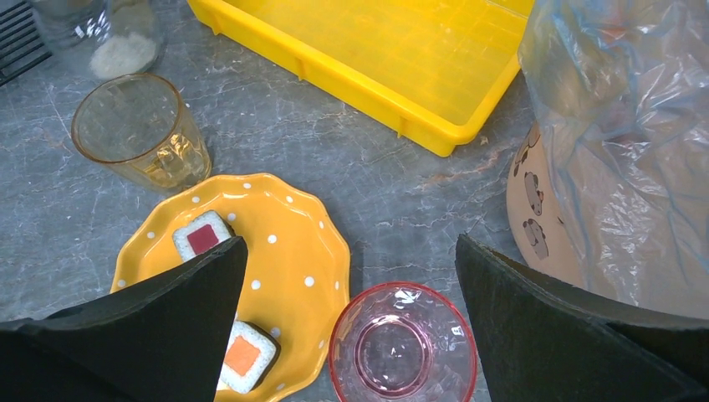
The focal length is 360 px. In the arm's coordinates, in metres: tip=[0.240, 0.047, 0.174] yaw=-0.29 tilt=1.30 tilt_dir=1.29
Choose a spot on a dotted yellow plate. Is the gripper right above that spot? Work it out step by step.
Dotted yellow plate: pixel (293, 299)
Where the gripper would land: (358, 303)
Offset right in the picture ≈ -0.053 m
Offset up in the picture ≈ 0.002 m
Picture right, in the arm's axes = (cos(yaw), sin(yaw)) = (cos(-0.29), sin(-0.29)) = (0.958, -0.286)
Picture up, in the arm's axes = (-sin(yaw), cos(yaw)) = (0.286, 0.958)
Move = offset right × picture right + offset up × picture up = -0.053 × (0.958, -0.286) + 0.002 × (0.286, 0.958) = (-0.050, 0.017) m
Goal = tip + move = (0.240, 0.047) + (-0.050, 0.017) = (0.190, 0.064) m
Distance to move = √((-0.050)² + 0.017²) = 0.053 m
Lined up (within 0.02 m)? 0.053 ≥ 0.02, so no
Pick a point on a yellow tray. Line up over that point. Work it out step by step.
Yellow tray: pixel (412, 58)
Where the gripper would land: (358, 303)
Offset right in the picture ≈ 0.061 m
Offset up in the picture ≈ 0.263 m
Picture right, in the arm's axes = (cos(yaw), sin(yaw)) = (cos(-0.29), sin(-0.29)) = (0.958, -0.286)
Picture up, in the arm's axes = (-sin(yaw), cos(yaw)) = (0.286, 0.958)
Move = offset right × picture right + offset up × picture up = 0.061 × (0.958, -0.286) + 0.263 × (0.286, 0.958) = (0.134, 0.235) m
Goal = tip + move = (0.240, 0.047) + (0.134, 0.235) = (0.374, 0.282) m
Distance to move = √(0.134² + 0.235²) = 0.271 m
Lined up to begin with (within 0.02 m)? 0.271 ≥ 0.02, so no
